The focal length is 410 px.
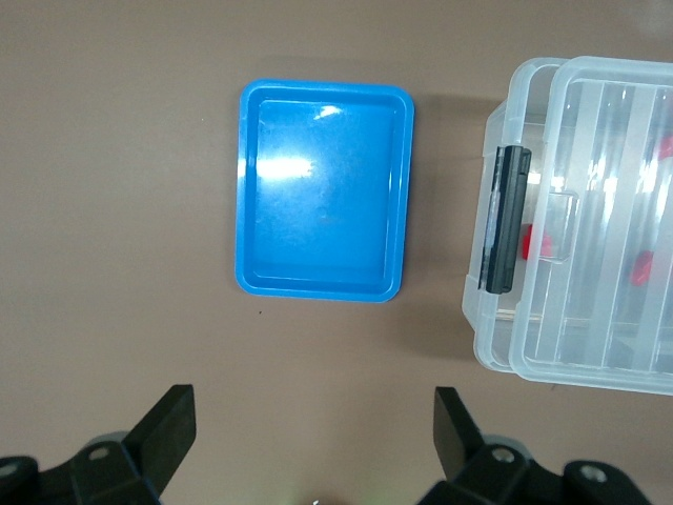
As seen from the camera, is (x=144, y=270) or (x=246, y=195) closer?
(x=246, y=195)

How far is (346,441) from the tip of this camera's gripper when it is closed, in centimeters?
61.4

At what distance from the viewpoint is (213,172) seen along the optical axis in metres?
0.655

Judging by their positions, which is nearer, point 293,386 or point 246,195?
point 246,195

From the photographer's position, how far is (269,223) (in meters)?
0.664

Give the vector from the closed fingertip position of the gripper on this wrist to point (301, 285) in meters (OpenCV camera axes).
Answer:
(-0.053, -0.016, 0.503)

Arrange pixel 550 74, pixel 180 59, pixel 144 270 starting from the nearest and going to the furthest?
pixel 550 74 < pixel 180 59 < pixel 144 270

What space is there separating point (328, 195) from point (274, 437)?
0.434m

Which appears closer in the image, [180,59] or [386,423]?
[180,59]

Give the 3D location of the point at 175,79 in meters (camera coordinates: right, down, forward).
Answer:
(-0.258, -0.279, 0.635)

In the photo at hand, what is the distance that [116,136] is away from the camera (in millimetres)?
649

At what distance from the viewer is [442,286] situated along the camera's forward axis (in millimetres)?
675

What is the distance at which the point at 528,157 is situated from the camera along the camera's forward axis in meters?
0.486

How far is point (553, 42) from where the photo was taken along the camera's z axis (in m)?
0.619

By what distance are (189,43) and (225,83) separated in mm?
81

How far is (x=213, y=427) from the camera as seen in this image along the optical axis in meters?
0.719

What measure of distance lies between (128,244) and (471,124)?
1.933 feet

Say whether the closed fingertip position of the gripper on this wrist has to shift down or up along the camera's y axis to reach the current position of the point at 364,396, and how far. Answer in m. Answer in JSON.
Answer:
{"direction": "down", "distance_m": 0.178}

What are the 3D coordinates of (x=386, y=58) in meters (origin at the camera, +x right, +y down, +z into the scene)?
(0.072, -0.306, 0.626)

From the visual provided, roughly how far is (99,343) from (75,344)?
0.043 meters

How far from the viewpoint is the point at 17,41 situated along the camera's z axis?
0.630 metres

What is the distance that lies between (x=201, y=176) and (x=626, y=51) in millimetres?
688

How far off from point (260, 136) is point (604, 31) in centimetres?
55.1

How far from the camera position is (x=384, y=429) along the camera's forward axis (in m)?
0.713

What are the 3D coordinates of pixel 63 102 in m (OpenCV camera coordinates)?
(-0.439, -0.246, 0.642)

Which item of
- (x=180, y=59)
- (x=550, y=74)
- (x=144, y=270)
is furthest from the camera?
(x=144, y=270)

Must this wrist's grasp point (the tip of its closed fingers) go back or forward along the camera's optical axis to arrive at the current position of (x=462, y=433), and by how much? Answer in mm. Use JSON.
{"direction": "back", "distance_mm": 47}
